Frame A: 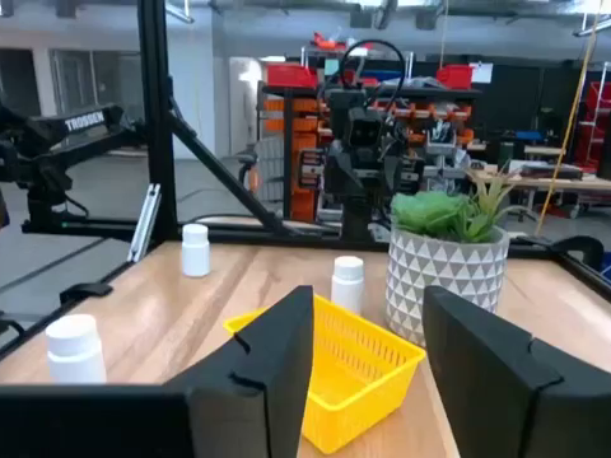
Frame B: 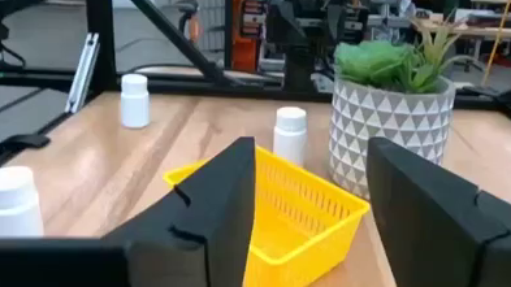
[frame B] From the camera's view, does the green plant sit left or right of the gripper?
right
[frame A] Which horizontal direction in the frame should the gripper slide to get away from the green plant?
left
